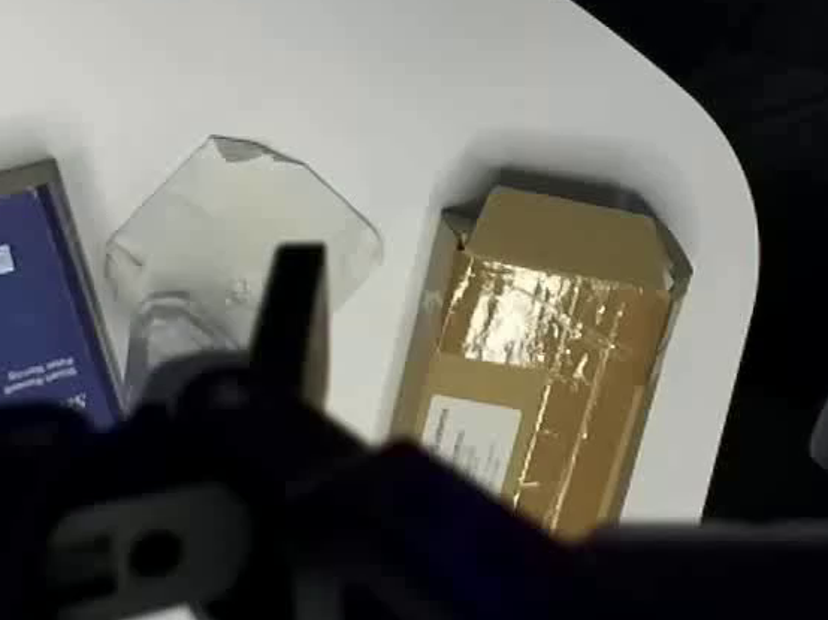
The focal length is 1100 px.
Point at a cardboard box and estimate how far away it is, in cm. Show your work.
Position in the image: (555, 280)
Edge pixels: (417, 321), (652, 389)
Size in pixels = √((652 − 417)² + (389 − 321)²) = 245 px
Actual size ≈ 14.0 cm
Distance = focal length × actual size / size in pixels = 1100 × 14.0 / 245 = 62.9 cm
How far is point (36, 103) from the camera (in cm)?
55.8
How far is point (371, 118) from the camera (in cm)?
60.5
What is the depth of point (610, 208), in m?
0.659
